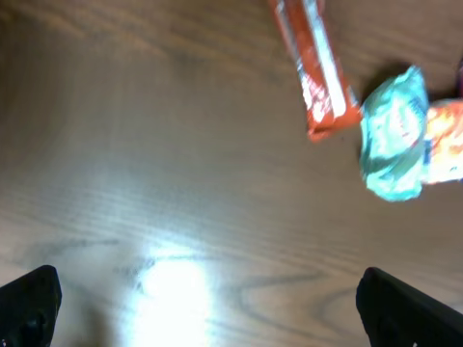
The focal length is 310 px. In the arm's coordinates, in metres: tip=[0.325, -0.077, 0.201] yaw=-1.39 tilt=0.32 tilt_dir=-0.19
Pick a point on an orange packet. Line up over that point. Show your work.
Orange packet: at (453, 115)
Going straight down, the gripper lands at: (179, 173)
Offset right in the image ≈ 0.242 m
Offset up in the image ≈ 0.058 m
Image right, in the arm's axes = (cos(yaw), sin(yaw)) = (cos(-1.39), sin(-1.39)) = (0.180, -0.984)
Image up, in the arm's axes = (-sin(yaw), cos(yaw)) = (0.984, 0.180)
Move = offset right · image right + offset up · image up = 0.242 · (0.180, -0.984) + 0.058 · (0.984, 0.180) = (0.101, -0.228) m
Goal = tip + move = (0.325, -0.077) + (0.101, -0.228) = (0.426, -0.305) m
Length of the move = √(0.101² + (-0.228)²) = 0.249 m
Lined up to begin with (within 0.02 m)? 0.249 ≥ 0.02, so no
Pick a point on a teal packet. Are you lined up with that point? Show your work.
Teal packet: at (395, 106)
Going straight down, the gripper lands at: (179, 173)
Offset right in the image ≈ 0.183 m
Offset up in the image ≈ 0.065 m
Image right, in the arm's axes = (cos(yaw), sin(yaw)) = (cos(-1.39), sin(-1.39)) = (0.180, -0.984)
Image up, in the arm's axes = (-sin(yaw), cos(yaw)) = (0.984, 0.180)
Move = offset right · image right + offset up · image up = 0.183 · (0.180, -0.984) + 0.065 · (0.984, 0.180) = (0.097, -0.168) m
Goal = tip + move = (0.325, -0.077) + (0.097, -0.168) = (0.422, -0.245) m
Length of the move = √(0.097² + (-0.168)²) = 0.194 m
Lined up (within 0.02 m)? 0.194 ≥ 0.02, so no
